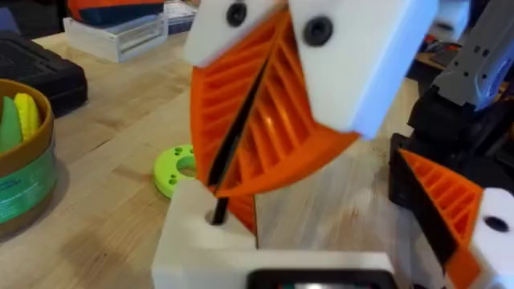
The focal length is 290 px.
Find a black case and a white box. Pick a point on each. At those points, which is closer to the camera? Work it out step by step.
Black case: at (33, 65), depth ~ 38.4 cm
White box: at (116, 42), depth ~ 53.9 cm
Depths: 38.4 < 53.9
Closer: black case
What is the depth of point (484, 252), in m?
0.154
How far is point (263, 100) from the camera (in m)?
0.133
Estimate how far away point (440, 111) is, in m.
0.417
